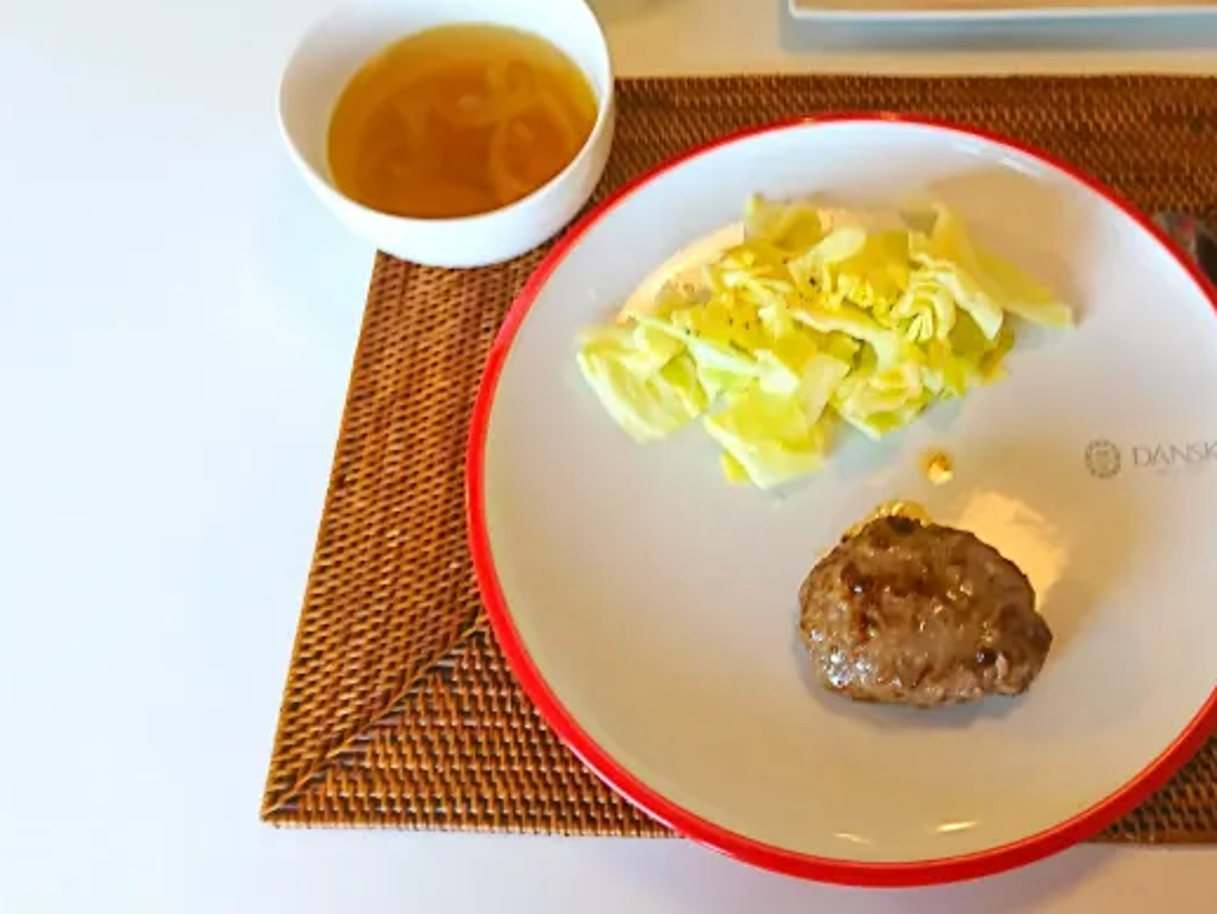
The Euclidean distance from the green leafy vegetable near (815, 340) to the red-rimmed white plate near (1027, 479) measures 8.8 centimeters.
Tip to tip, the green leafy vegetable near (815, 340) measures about 16.1 centimeters.
